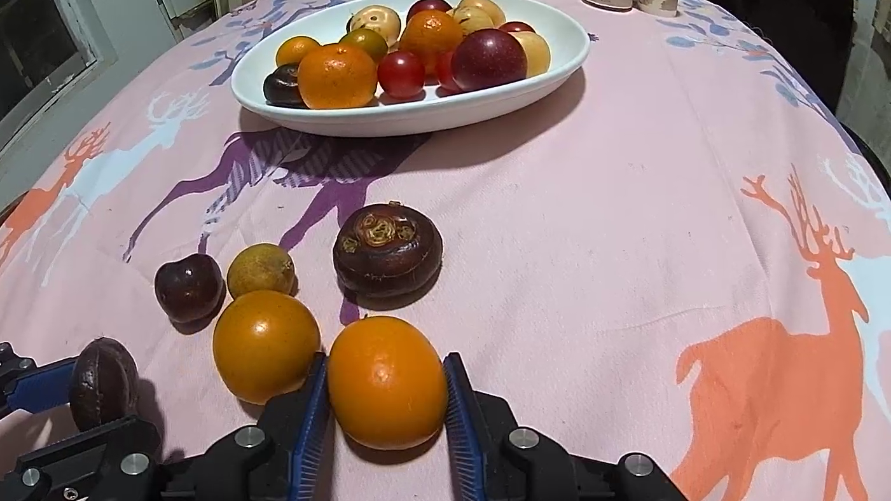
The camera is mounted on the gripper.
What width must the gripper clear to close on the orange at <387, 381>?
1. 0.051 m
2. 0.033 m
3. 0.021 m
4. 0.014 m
2.
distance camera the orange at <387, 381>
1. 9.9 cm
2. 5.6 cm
1.
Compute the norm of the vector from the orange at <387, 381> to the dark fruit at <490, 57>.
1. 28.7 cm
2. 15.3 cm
2.
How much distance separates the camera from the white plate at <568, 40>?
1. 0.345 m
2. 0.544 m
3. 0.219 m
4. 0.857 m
3.
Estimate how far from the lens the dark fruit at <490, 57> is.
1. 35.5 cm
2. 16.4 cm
2.
